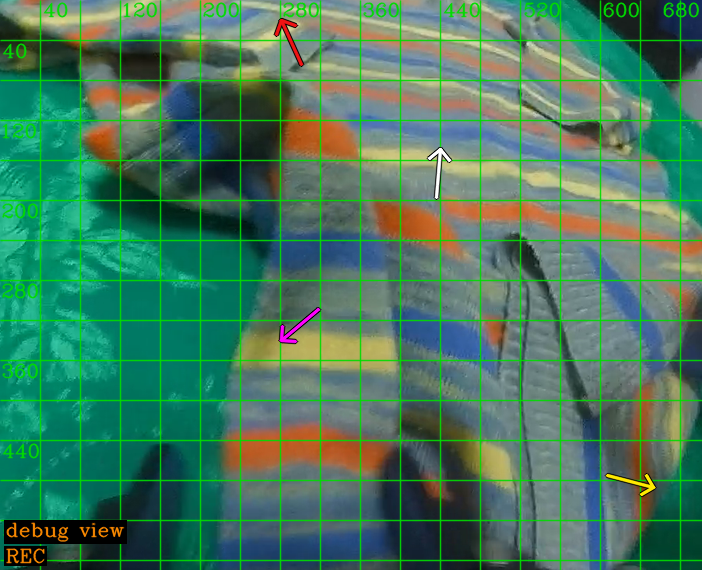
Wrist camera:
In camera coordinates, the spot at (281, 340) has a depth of 11.3 centimeters.
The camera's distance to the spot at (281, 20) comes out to 23.8 centimeters.
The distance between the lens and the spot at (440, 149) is 20.3 centimeters.
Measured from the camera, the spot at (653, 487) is 13.8 centimeters away.
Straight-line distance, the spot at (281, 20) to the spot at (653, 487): 28.0 centimeters.
